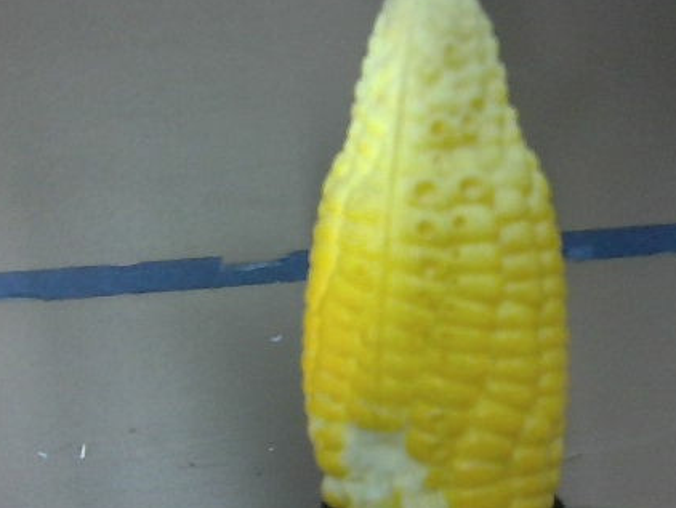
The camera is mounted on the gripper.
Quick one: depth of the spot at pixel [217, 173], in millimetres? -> 217 millimetres
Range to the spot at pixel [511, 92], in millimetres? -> 212 millimetres
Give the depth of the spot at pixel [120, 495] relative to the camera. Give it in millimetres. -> 245 millimetres
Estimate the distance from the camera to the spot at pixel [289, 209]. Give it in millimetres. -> 221 millimetres
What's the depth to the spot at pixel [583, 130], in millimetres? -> 214 millimetres
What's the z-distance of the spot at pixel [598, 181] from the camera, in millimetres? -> 218 millimetres
